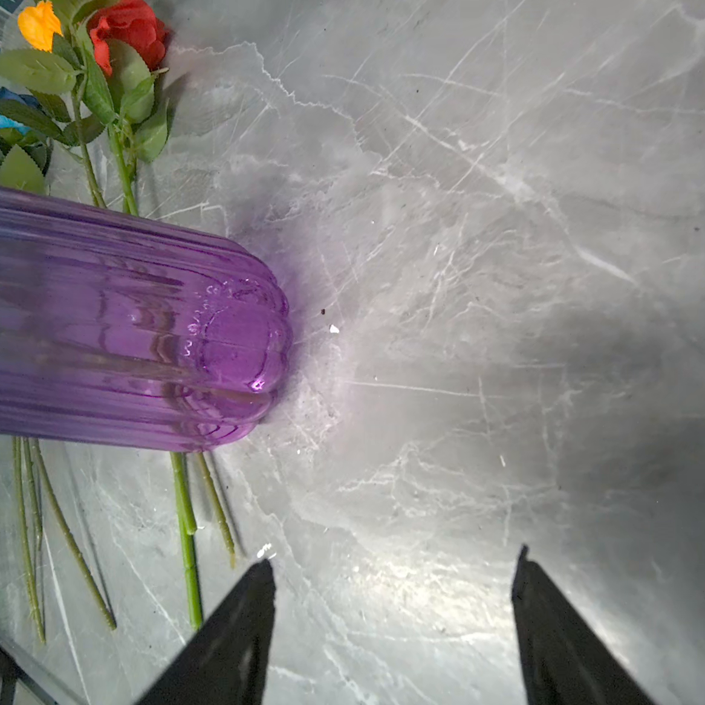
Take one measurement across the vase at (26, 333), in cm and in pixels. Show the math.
Physical size: about 8.3 cm
Opposite edges: (15, 434), (43, 197)
Apparent size = sqrt((43 - 15)^2 + (434 - 197)^2) = 239 px
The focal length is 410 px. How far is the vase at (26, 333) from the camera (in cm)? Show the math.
Distance from the camera = focal length * physical size / apparent size = 410 * 8.3 / 239 = 14.2 cm
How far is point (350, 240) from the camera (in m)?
0.206
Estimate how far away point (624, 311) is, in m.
0.139
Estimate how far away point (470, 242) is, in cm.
17.2
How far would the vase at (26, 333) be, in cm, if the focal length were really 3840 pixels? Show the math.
Distance from the camera = focal length * physical size / apparent size = 3840 * 8.3 / 239 = 133.4 cm
